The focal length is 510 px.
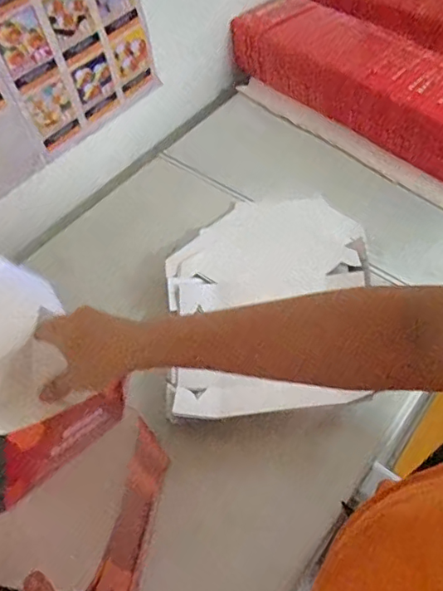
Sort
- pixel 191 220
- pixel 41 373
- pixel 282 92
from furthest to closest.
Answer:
pixel 282 92 > pixel 191 220 > pixel 41 373

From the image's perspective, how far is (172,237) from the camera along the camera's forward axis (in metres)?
0.95

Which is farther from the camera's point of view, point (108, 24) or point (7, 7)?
point (108, 24)

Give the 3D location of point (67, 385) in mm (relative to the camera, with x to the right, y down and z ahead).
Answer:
(-162, 95, 567)

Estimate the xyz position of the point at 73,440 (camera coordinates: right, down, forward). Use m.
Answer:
(-0.123, 0.121, 0.451)

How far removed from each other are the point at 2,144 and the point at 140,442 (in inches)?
21.62

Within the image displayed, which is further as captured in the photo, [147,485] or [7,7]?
[7,7]

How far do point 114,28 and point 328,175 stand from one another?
464 millimetres

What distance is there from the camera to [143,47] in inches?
38.20

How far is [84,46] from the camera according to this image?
0.88 m

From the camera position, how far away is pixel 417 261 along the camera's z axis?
3.026 feet

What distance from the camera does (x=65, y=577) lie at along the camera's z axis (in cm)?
63.4

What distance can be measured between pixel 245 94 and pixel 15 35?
552 millimetres

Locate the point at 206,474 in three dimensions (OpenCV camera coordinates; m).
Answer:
(-0.018, 0.237, 0.700)

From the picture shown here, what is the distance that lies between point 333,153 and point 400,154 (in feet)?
0.43

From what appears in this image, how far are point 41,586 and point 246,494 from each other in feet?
0.99

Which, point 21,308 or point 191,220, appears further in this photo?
point 191,220

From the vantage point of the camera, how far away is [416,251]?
92.1 cm

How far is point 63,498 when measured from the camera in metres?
0.67

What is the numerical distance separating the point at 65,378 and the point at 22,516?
197 mm

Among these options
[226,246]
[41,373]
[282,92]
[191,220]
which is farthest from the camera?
[282,92]

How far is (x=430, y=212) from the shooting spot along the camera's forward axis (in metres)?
0.89

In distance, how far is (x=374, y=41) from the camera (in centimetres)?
102.0
